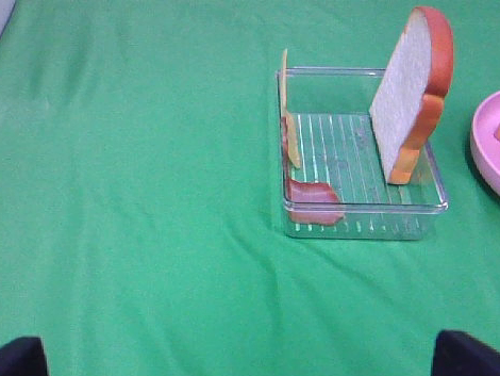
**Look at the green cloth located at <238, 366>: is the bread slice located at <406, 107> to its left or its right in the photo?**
right

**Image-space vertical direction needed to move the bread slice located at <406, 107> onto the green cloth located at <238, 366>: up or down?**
down

